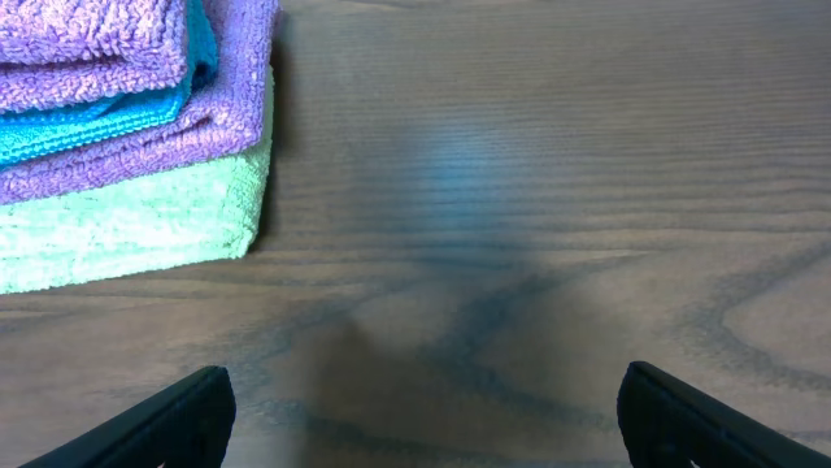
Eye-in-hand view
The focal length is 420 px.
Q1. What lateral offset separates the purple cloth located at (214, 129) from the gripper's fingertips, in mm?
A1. 82 left

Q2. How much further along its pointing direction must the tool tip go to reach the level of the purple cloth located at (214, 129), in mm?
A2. 101

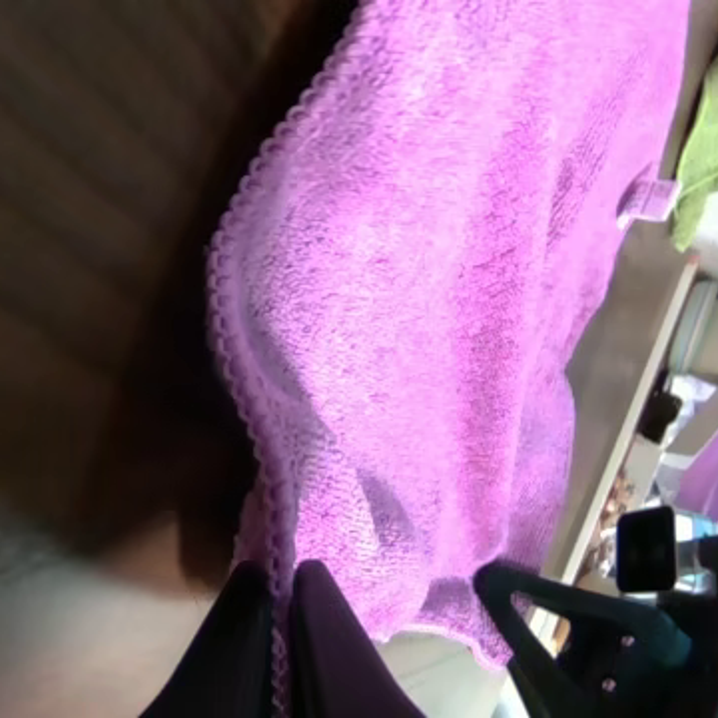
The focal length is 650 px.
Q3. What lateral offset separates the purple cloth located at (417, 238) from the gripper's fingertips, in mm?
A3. 31 right

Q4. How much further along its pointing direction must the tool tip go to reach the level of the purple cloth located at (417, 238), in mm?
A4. 60

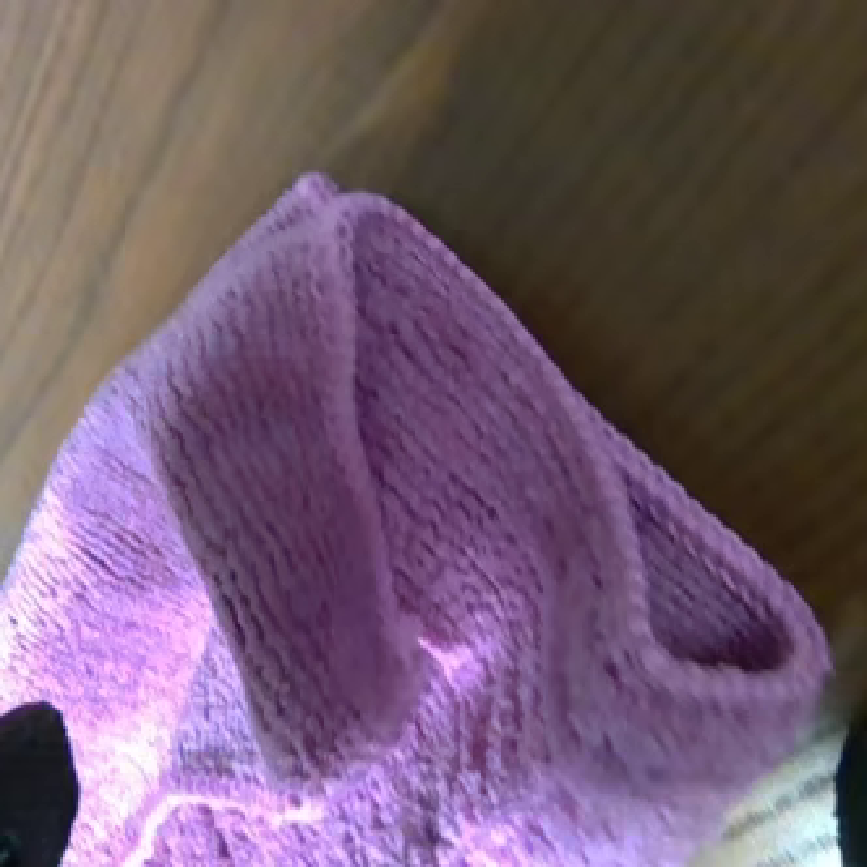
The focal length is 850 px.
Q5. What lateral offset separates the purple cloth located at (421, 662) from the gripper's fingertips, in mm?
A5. 3 left

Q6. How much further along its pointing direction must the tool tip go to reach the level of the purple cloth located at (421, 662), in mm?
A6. 11

